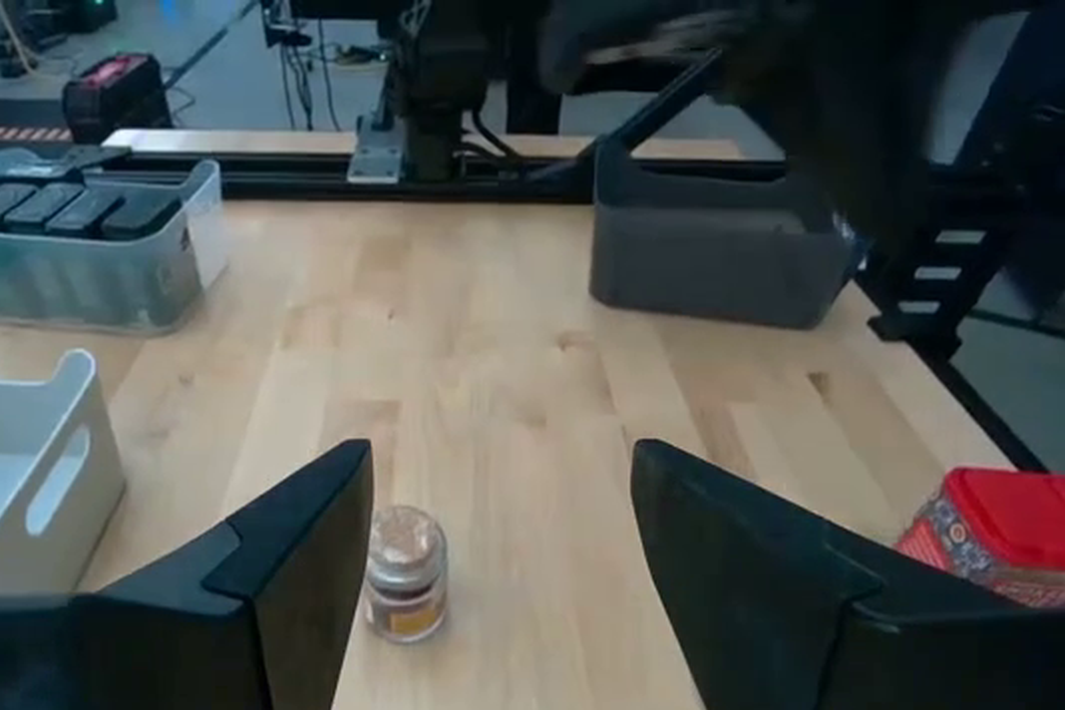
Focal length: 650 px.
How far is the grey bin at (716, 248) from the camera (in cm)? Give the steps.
Actual size ~ 17.7 cm
Edges: (595, 224), (852, 255)
Apparent size = sqrt((852 - 595)**2 + (255 - 224)**2) = 259 px
Distance from the camera = focal length * actual size / apparent size = 650 * 17.7 / 259 = 44.4 cm
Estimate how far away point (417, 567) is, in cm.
26.7
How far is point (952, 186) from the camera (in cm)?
62.5
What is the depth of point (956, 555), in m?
0.267
